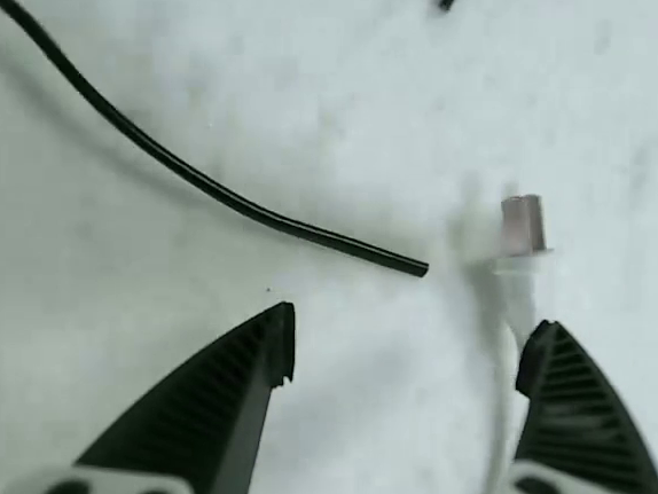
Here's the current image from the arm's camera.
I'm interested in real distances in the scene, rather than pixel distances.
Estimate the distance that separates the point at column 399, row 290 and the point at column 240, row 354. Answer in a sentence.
The distance separating the point at column 399, row 290 and the point at column 240, row 354 is roughly 2.3 inches.
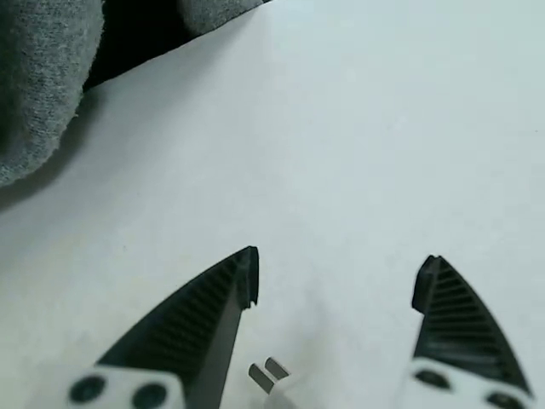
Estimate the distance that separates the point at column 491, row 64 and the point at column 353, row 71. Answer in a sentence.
The distance separating the point at column 491, row 64 and the point at column 353, row 71 is roughly 3.5 inches.
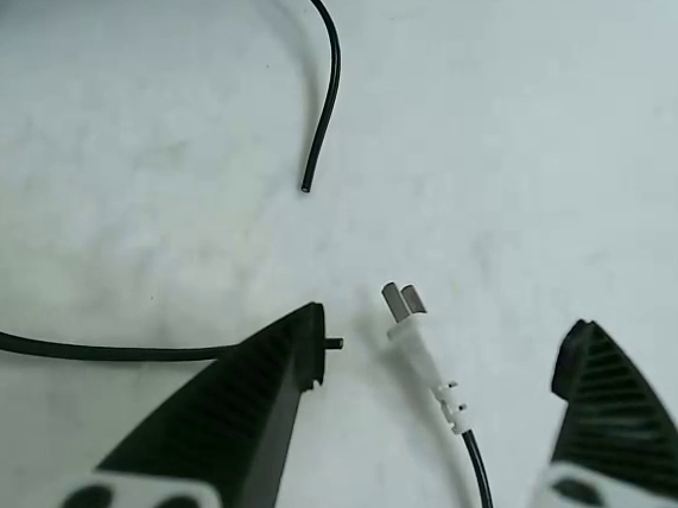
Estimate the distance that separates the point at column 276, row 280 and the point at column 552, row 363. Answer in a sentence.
The distance separating the point at column 276, row 280 and the point at column 552, row 363 is roughly 4.2 inches.
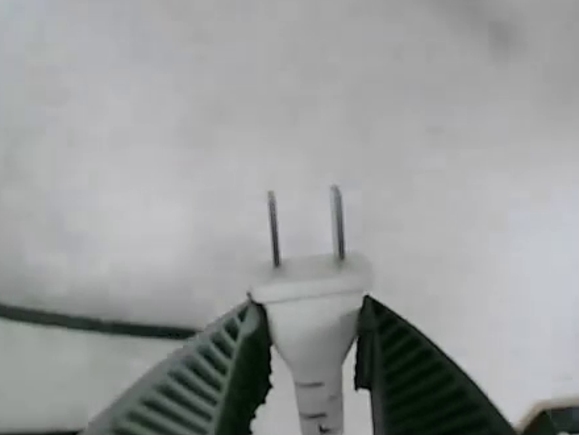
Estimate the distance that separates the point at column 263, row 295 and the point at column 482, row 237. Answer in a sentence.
The distance separating the point at column 263, row 295 and the point at column 482, row 237 is roughly 2.6 inches.
